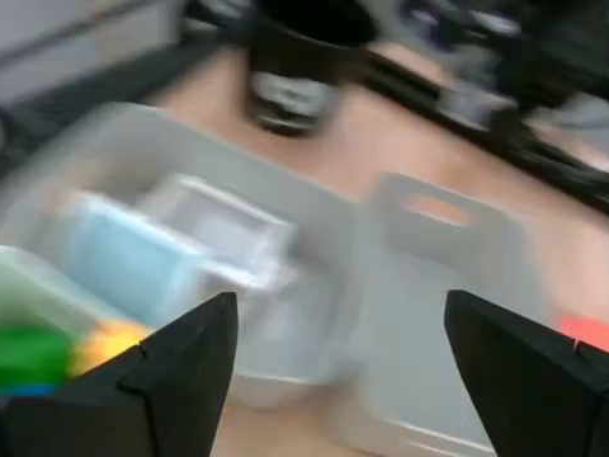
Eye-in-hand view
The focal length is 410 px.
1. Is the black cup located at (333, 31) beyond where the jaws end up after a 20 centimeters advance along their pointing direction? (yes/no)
yes
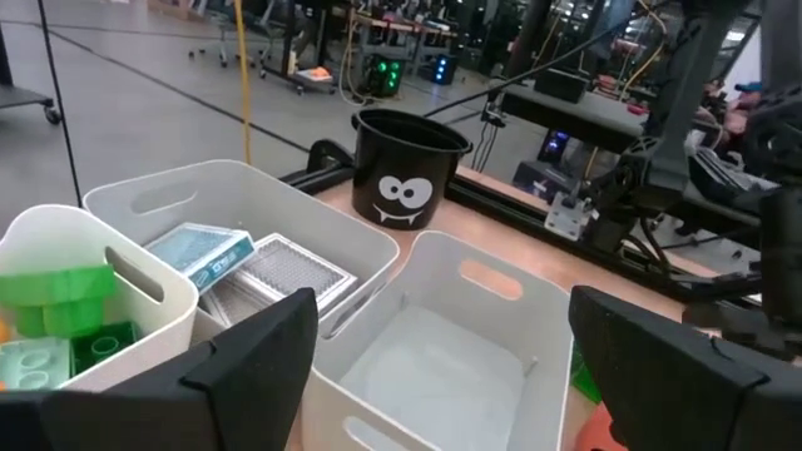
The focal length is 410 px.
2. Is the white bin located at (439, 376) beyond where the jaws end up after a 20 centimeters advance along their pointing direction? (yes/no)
no
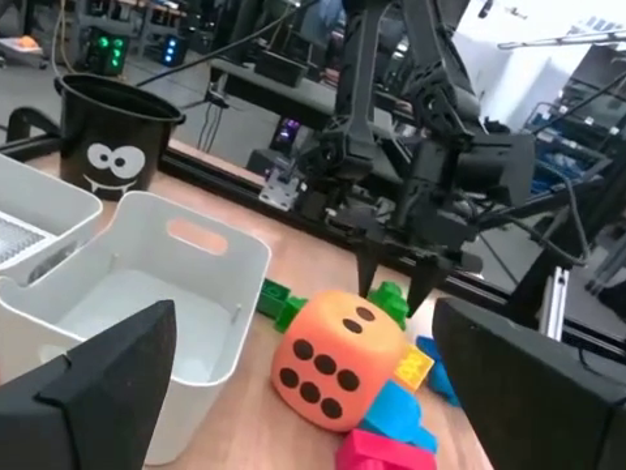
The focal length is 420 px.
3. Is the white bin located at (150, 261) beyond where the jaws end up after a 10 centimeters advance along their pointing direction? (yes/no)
yes
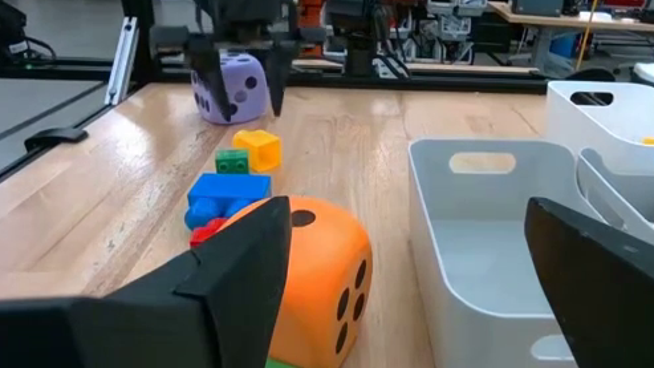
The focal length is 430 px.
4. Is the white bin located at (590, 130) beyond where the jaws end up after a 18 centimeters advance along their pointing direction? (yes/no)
yes
